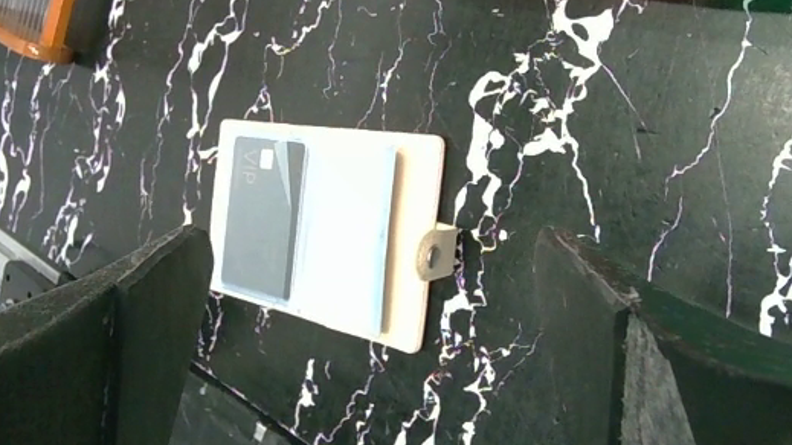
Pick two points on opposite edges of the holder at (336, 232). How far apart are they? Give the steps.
Real span ≈ 10.3 cm
Edge pixels: (326, 326), (341, 129)
Span in pixels = √((341 - 326)² + (326 - 129)²) = 198 px
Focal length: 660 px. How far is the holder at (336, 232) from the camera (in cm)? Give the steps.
Distance = focal length · real span / span in pixels = 660 · 10.3 / 198 = 34.3 cm
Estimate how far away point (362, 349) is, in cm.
33.8
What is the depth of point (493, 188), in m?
0.301
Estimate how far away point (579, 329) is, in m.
0.114
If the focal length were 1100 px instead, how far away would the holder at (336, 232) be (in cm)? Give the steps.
Distance = focal length · real span / span in pixels = 1100 · 10.3 / 198 = 57.2 cm
